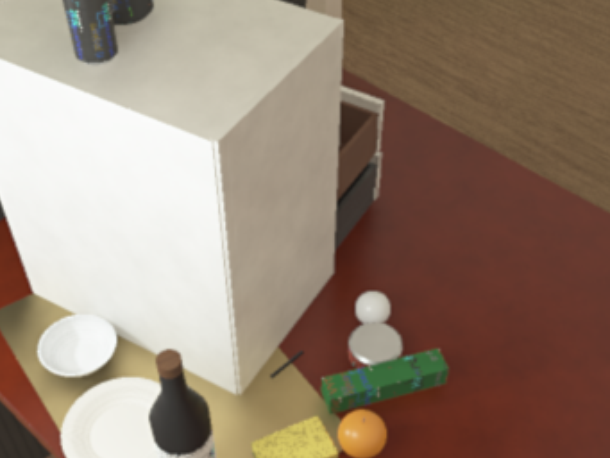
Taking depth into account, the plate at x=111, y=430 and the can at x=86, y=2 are 0.6 meters apart.
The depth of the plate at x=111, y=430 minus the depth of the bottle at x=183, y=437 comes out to 0.2 meters.
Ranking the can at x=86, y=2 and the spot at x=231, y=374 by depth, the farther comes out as the spot at x=231, y=374.
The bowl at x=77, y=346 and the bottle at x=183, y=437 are 0.4 meters apart.
